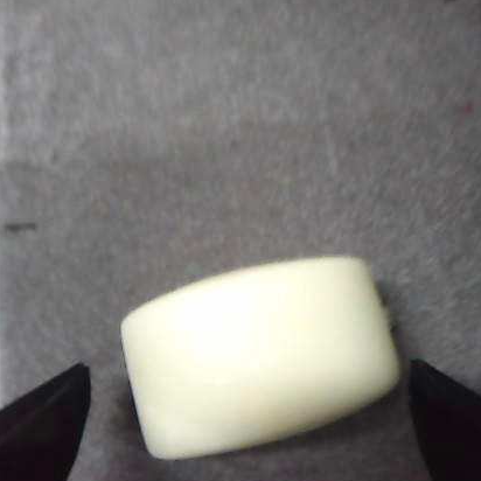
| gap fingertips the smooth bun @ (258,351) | 0.021 m |
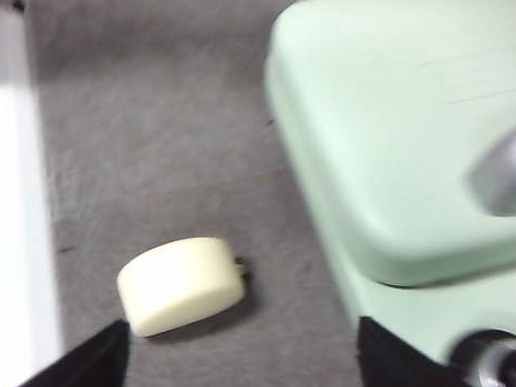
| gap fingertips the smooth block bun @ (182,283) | 0.123 m |
